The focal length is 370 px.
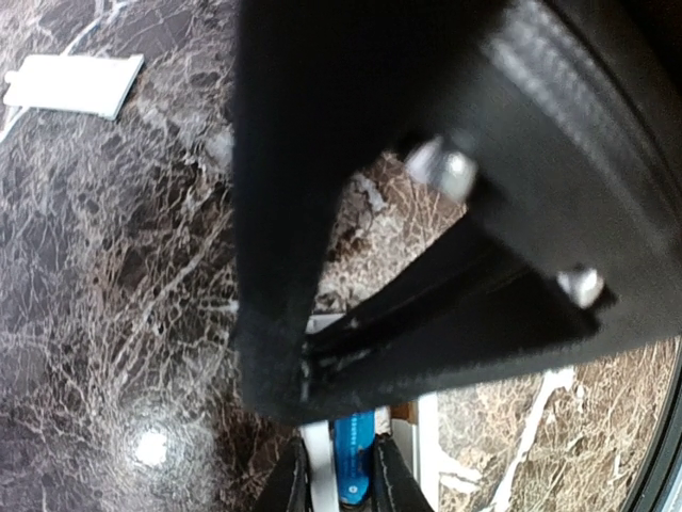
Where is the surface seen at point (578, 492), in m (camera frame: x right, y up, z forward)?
(0.110, -0.105, 0.114)

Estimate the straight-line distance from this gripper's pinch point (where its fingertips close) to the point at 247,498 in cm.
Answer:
3.6

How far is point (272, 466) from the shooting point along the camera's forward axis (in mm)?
98

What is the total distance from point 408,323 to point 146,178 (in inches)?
3.58

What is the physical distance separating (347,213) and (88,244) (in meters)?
0.08

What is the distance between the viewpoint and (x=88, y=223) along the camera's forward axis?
0.10m

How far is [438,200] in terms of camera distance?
12.1cm

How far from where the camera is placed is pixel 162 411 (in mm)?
95

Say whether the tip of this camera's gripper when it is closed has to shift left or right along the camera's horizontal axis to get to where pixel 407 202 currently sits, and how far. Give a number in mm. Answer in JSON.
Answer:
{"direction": "right", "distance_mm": 23}

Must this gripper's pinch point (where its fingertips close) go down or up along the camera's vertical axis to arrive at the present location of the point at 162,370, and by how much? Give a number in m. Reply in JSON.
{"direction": "up", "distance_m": 0.020}

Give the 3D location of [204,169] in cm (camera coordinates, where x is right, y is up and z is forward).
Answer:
(-4.0, 2.8, 10.9)

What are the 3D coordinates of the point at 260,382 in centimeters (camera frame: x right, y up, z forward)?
(-1.2, -2.2, 6.0)

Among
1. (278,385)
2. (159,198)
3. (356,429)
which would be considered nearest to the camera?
(278,385)

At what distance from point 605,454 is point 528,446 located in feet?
0.18

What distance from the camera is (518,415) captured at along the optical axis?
0.11m

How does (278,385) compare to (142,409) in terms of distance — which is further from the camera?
(142,409)

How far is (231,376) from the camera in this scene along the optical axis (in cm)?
10.1

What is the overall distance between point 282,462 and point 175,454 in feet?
0.14

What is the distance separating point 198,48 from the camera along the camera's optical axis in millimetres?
115

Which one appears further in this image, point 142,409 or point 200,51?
point 200,51

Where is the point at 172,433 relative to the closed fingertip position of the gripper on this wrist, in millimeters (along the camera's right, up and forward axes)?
(-51, 1, 2)

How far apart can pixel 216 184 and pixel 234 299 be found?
3.6 cm

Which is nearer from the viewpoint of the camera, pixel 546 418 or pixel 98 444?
pixel 98 444

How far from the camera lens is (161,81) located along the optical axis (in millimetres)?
111

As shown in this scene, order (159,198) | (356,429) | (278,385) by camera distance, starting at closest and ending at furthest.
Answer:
(278,385) → (356,429) → (159,198)

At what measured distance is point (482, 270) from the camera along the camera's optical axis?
0.06 metres

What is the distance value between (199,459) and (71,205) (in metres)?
0.09
